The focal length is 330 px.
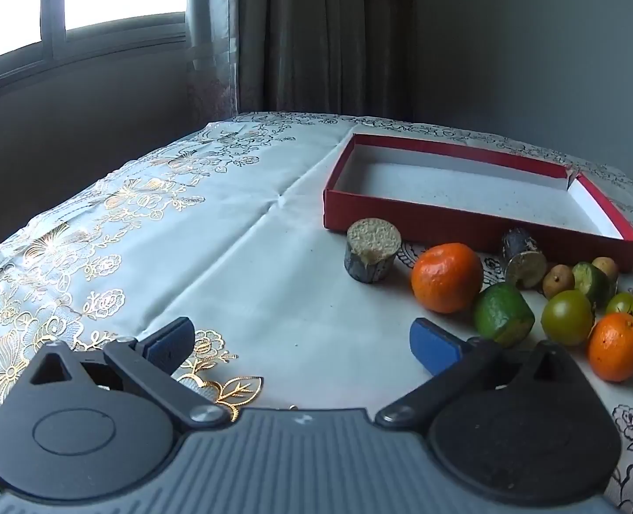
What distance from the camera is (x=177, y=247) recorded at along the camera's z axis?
24.5cm

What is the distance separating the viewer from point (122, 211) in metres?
0.297

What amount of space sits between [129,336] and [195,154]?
1.123 feet

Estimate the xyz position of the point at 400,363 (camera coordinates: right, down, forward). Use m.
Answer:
(0.043, 0.055, 0.157)

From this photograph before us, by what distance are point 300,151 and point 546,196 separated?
0.333 meters

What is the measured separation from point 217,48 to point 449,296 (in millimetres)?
767

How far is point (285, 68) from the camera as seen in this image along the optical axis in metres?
0.705

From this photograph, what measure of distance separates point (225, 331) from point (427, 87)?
4.317ft

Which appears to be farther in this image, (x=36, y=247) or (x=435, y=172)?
(x=435, y=172)

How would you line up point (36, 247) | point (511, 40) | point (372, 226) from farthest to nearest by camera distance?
point (511, 40), point (36, 247), point (372, 226)

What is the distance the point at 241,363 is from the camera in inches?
6.20

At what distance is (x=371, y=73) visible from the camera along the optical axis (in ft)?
3.488

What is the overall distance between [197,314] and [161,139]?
0.754 m

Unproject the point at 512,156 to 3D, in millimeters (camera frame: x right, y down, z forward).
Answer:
(254, -126, 353)

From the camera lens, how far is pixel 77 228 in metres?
0.267

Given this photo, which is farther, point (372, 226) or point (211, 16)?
point (211, 16)

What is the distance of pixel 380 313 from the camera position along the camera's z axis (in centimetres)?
18.9

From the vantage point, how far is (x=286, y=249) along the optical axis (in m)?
0.244

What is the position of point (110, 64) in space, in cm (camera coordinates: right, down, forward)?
(-50.4, -46.9, 57.8)

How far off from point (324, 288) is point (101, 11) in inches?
34.65

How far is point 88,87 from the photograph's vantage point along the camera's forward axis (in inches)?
22.35

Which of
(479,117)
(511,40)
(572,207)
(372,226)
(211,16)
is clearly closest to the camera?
(372,226)

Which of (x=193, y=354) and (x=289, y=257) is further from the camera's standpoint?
(x=289, y=257)
